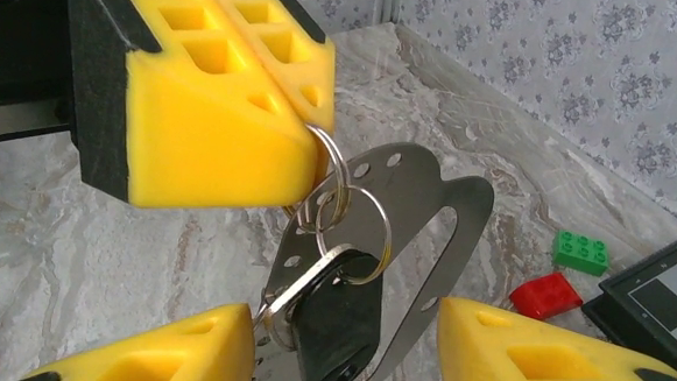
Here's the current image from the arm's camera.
1. Nudging the green block seen at (580, 251) so it sits nearer the image's vertical centre line means moving it which way, left or right?
left
2. Dragging the red block seen at (545, 294) to the left in the image: toward the centre or away from the centre?
toward the centre
3. In the camera view, is neither 'the gripper is left of the green block seen at (580, 251)' nor 'the green block seen at (580, 251) is right of the gripper' false?
yes
